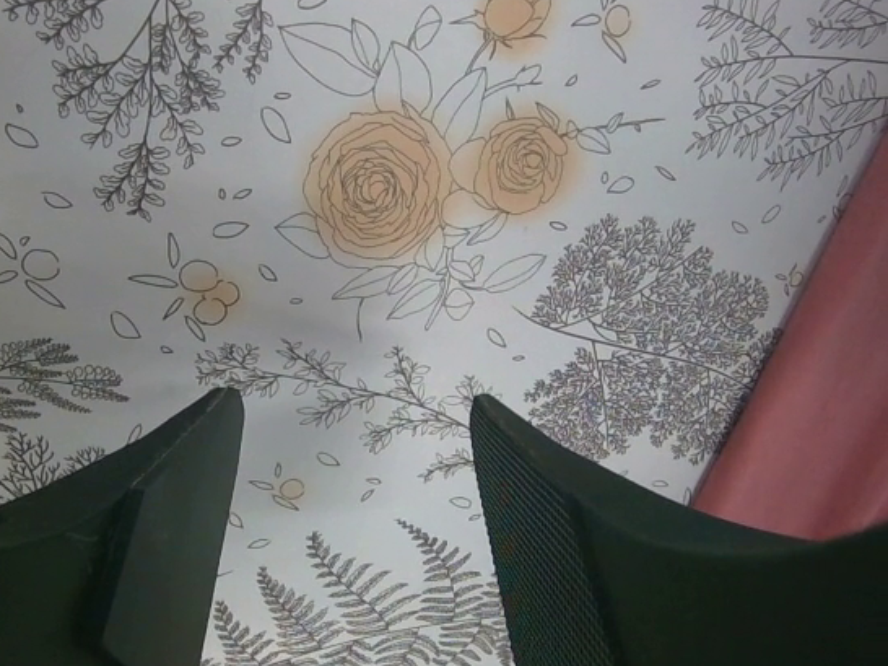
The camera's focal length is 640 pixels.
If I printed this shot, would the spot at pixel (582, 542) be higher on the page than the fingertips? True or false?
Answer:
false
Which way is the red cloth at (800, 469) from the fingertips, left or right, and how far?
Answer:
right 17.9cm
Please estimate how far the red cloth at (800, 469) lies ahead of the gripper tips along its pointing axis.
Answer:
3.8cm
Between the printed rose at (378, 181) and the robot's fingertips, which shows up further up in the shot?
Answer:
the printed rose at (378, 181)
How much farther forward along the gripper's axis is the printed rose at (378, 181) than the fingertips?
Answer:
5.3cm
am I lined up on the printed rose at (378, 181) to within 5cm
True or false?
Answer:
true
